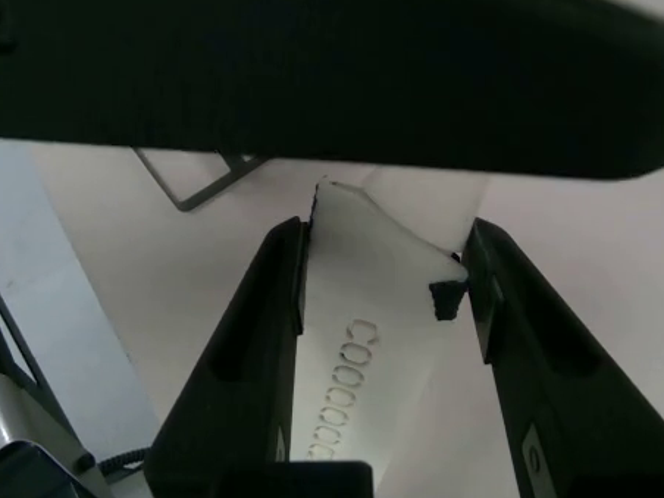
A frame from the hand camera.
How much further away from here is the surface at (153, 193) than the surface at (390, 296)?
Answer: ~209 millimeters
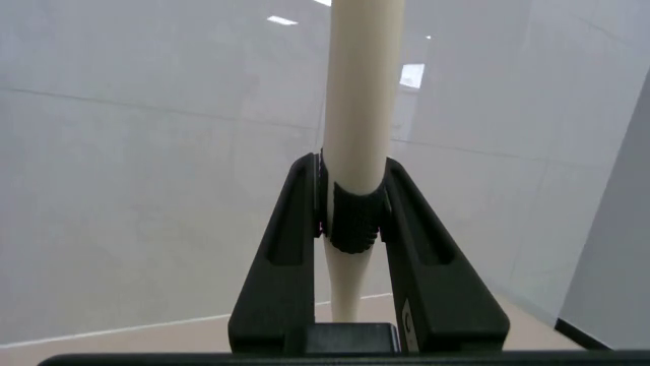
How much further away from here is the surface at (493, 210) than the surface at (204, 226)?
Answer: ~259 millimeters
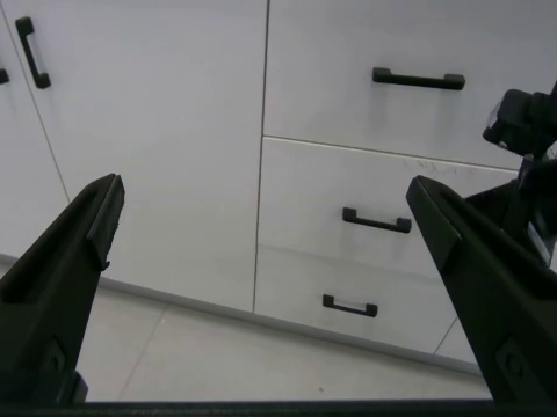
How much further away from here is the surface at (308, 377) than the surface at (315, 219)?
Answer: ~151 millimeters
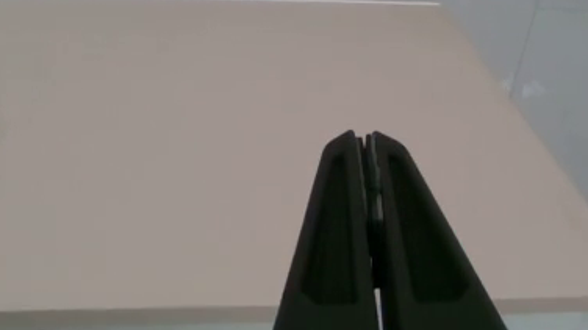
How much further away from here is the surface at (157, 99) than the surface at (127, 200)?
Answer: ~97 millimeters
